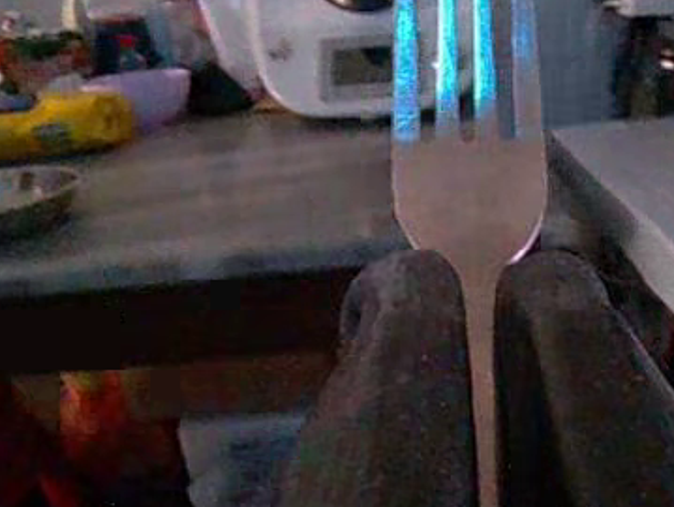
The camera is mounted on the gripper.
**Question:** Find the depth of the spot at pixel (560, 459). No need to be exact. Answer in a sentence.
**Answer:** Relative to the camera, the spot at pixel (560, 459) sits at a depth of 0.06m.

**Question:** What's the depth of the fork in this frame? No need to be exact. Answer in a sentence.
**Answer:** From where the picture was taken, the fork is about 0.12m away.

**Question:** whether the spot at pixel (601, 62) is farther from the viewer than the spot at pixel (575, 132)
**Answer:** Yes.

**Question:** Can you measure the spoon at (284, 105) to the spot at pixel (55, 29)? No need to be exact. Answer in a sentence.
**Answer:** I don't see any spoon in this image.

